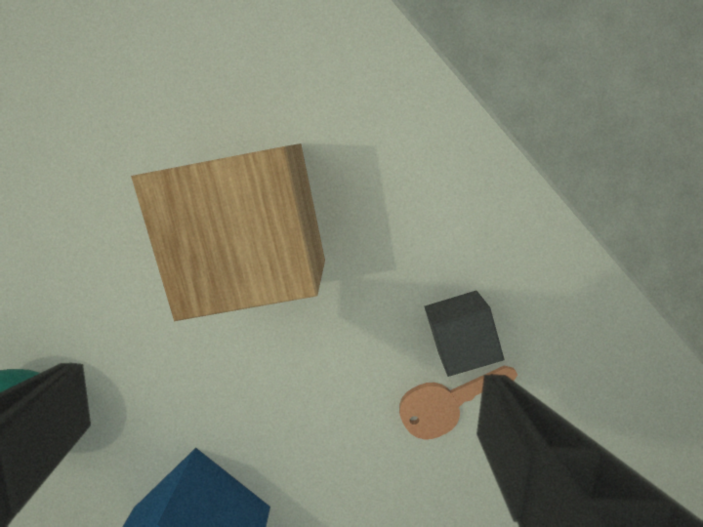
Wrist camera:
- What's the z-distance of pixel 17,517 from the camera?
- 0.216 m
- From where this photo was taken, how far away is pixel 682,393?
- 0.200 m
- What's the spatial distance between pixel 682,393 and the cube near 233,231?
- 0.190 m
